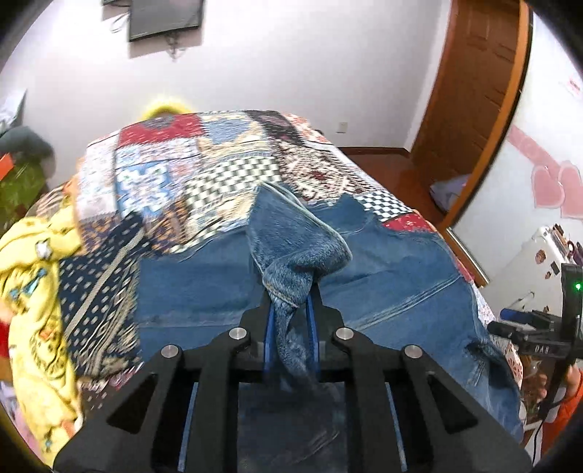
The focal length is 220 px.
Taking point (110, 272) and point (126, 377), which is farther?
point (110, 272)

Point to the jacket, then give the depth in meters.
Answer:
(394, 262), 0.327 meters

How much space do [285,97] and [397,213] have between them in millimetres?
1210

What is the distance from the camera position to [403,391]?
5.0 centimetres

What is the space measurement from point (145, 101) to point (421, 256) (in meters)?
1.44

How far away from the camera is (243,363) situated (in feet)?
0.20

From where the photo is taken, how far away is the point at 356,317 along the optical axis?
10.18 inches

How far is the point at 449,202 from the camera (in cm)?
130.0

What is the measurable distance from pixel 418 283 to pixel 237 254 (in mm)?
270

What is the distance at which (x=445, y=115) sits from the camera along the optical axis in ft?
4.66

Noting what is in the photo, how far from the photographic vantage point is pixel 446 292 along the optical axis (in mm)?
284

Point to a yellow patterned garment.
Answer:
(32, 291)

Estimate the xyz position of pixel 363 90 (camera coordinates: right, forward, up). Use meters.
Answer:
(0.550, 1.401, 1.116)

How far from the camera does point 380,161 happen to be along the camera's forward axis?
1.83 metres

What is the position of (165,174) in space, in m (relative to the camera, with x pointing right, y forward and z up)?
(-0.290, 0.444, 0.140)

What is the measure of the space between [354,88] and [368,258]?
1.58 meters

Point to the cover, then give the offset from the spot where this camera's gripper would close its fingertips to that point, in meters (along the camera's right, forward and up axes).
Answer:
[204, 181], offset (-0.170, 0.274, 0.139)

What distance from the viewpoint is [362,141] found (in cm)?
179.5

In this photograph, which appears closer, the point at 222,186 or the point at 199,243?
the point at 199,243
